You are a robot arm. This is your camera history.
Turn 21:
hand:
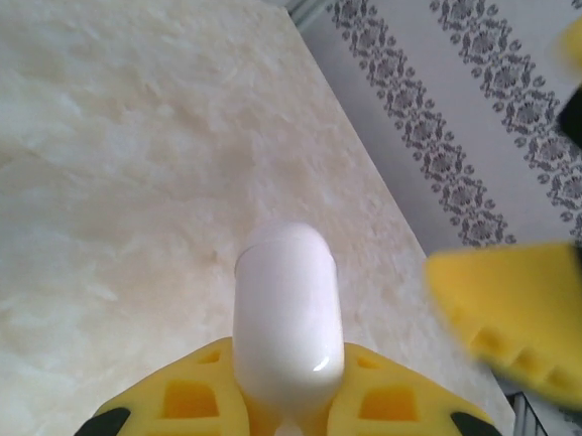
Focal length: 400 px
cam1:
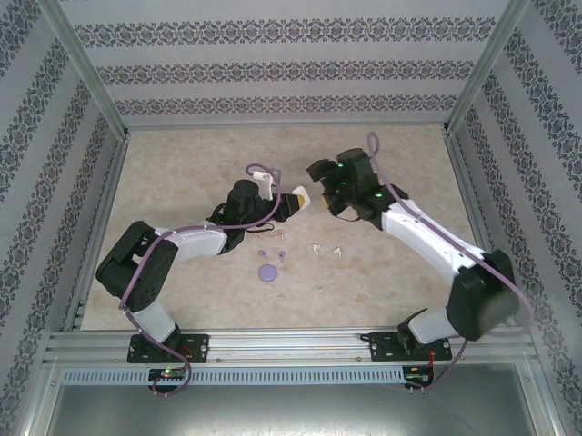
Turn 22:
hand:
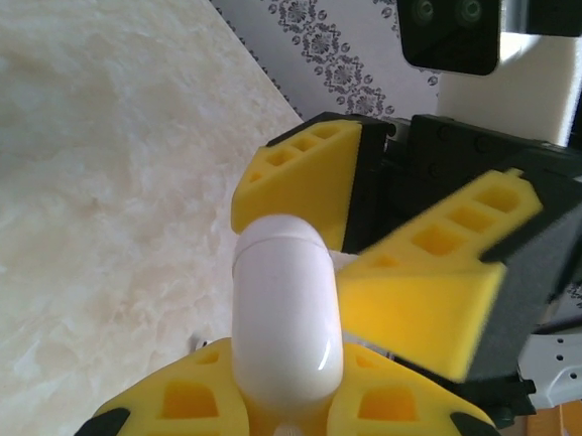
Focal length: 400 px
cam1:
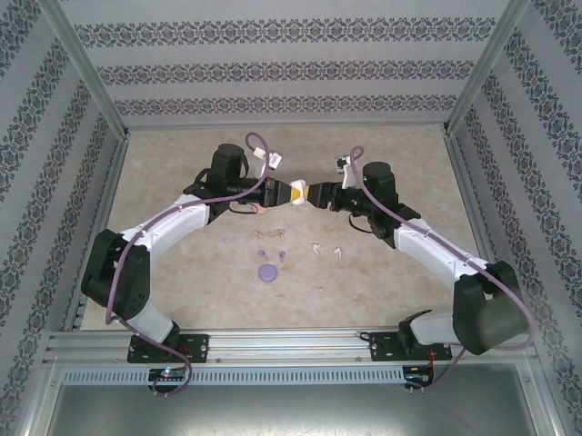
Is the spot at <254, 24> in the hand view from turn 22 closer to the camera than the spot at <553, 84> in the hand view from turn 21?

No

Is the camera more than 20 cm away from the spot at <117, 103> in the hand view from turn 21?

Yes

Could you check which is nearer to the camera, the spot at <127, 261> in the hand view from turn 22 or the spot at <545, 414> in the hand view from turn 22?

The spot at <127, 261> in the hand view from turn 22

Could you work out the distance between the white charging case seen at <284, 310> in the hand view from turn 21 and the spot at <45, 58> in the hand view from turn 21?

28.2 cm

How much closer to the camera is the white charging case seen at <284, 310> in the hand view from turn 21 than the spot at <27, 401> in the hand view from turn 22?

15.8 cm

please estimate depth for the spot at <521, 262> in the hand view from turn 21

14.0 cm

